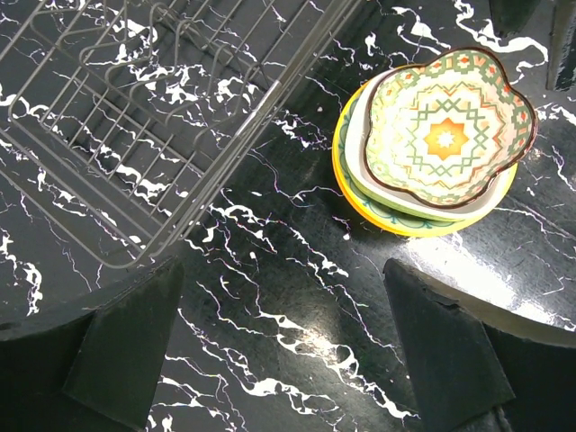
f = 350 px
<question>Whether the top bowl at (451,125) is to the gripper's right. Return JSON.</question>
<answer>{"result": true}</answer>
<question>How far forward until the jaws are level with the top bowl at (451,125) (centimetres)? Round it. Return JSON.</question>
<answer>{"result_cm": 12}</answer>
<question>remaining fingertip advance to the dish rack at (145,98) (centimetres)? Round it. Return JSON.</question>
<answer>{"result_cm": 26}</answer>
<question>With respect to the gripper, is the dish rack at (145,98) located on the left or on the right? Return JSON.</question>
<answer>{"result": "left"}</answer>
